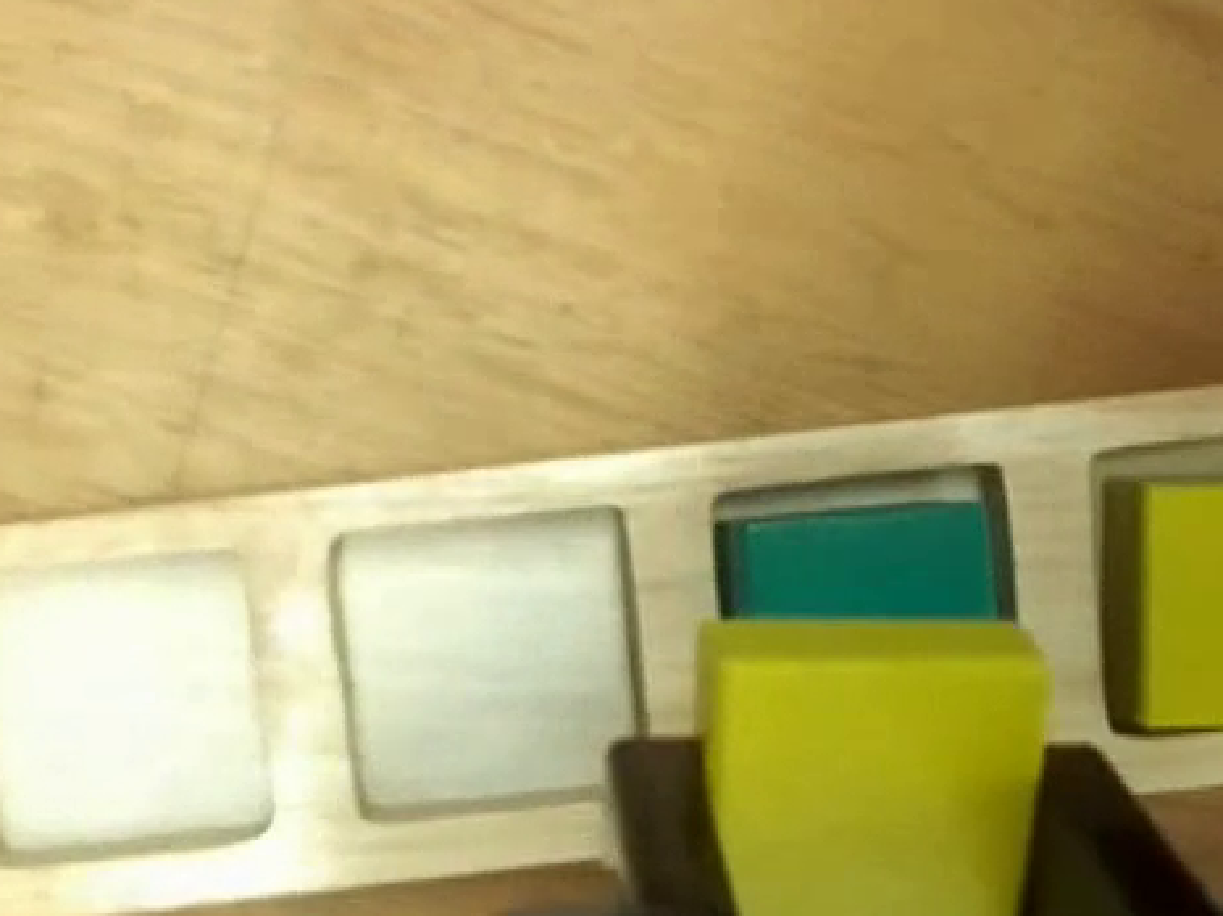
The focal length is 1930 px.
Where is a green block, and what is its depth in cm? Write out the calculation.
Location: (898, 559)
Edges: (719, 560), (998, 560)
Size in the image = 998 - 719 = 279 px
True size ~ 3.5 cm
Distance from the camera = focal length * true size / size in the image = 1930 * 3.5 / 279 = 24.2 cm
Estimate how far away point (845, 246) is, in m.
0.260
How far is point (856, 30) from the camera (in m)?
0.258
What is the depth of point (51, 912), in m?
0.256
